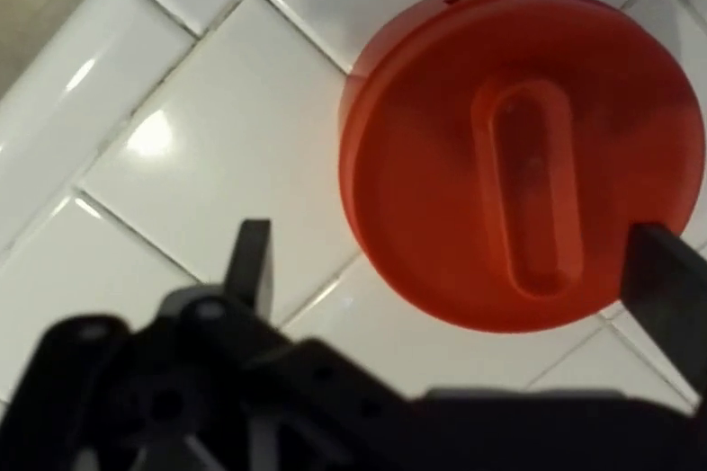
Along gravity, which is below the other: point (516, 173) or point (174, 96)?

point (174, 96)

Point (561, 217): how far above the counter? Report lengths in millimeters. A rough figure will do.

71

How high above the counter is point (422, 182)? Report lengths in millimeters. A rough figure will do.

59

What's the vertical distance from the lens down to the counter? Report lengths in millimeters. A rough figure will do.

259

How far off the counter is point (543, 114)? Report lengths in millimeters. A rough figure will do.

71

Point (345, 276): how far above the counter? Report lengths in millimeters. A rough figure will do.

0

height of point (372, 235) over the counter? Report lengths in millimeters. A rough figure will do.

60

